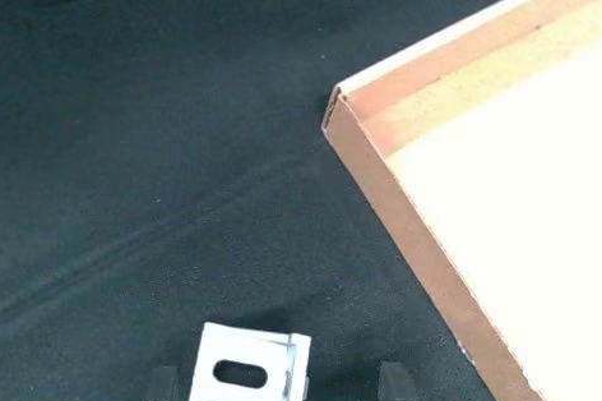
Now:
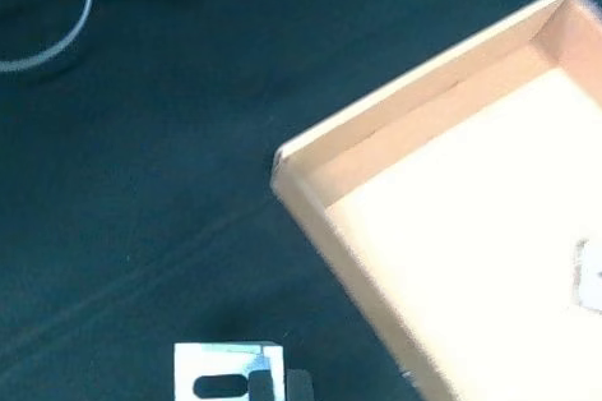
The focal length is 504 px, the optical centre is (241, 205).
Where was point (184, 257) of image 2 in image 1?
[221, 203]
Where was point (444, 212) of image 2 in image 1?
[517, 171]
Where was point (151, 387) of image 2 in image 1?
[178, 344]
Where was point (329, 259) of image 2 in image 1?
[385, 216]
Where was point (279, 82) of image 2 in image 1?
[336, 13]
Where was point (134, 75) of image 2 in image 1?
out of view
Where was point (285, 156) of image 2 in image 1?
[342, 95]
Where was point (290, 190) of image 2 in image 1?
[345, 135]
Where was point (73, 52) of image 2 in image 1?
out of view
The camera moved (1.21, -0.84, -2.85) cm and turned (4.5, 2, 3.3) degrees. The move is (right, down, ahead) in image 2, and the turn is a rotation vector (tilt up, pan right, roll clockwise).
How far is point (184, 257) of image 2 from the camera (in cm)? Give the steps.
Same point in image 1: (221, 203)
Lens distortion: small
Corrected for the turn = (221, 203) rotated by (-4.5, -2, -3.3) degrees = (204, 244)
Parallax in x = 204 - 184 = 20 px
Pixels from centre = 204 - 241 = -37 px
Depth = (focal length · move right - pixels from centre · move ahead) / parallax = (504 · 1.21 - (-37) · (-2.85)) / 20 = (609.84 - 105.45) / 20 = 504.39 / 20 = 25.2 cm
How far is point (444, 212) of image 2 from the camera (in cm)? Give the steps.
Same point in image 1: (517, 171)
Lens distortion: small
Corrected for the turn = (517, 171) rotated by (-4.5, -2, -3.3) degrees = (492, 196)
Parallax in x = 492 - 444 = 48 px
Pixels from centre = 492 - 241 = 251 px
Depth = (focal length · move right - pixels from centre · move ahead) / parallax = (504 · 1.21 - 251 · (-2.85)) / 48 = (609.84 - (-715.35)) / 48 = 1325.19 / 48 = 27.6 cm
